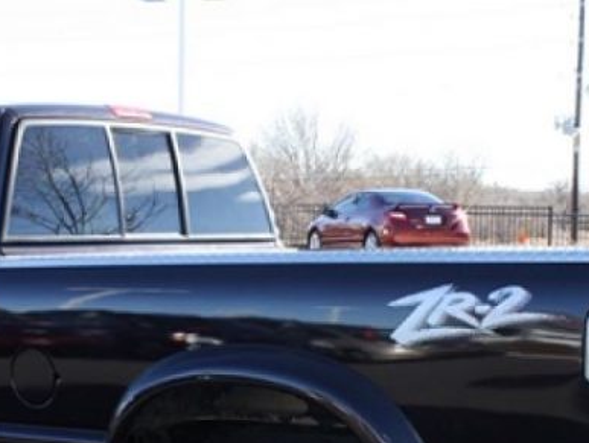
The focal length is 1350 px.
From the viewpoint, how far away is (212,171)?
591 cm

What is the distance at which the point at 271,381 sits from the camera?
3836mm

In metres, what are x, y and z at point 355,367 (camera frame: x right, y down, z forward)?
(0.17, 0.41, 3.77)

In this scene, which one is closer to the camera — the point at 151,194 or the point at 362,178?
the point at 151,194

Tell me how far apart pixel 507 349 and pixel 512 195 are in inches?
2533

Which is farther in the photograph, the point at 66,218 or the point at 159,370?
the point at 66,218

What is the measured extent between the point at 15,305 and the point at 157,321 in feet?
1.92

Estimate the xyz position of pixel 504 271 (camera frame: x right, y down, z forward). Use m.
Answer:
(0.55, 0.13, 3.58)

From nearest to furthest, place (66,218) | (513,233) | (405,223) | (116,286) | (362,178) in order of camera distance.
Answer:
(116,286) → (66,218) → (405,223) → (513,233) → (362,178)

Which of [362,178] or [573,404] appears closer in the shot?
[573,404]

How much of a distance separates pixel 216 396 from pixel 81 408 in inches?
20.5

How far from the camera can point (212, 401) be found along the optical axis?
4072 mm

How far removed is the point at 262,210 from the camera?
6206mm

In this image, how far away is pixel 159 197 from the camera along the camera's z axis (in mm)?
5577

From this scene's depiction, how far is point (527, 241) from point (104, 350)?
31584 millimetres

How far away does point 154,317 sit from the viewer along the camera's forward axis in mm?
4150

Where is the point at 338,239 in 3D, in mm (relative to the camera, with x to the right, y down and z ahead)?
(950, 405, 29422)

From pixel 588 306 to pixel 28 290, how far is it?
189cm

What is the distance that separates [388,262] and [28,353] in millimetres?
1335

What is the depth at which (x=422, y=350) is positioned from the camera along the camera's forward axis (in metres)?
3.66

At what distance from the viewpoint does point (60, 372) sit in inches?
171

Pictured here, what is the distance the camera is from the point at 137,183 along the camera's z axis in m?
5.46

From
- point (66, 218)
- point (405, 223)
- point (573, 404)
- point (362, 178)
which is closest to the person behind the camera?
point (573, 404)
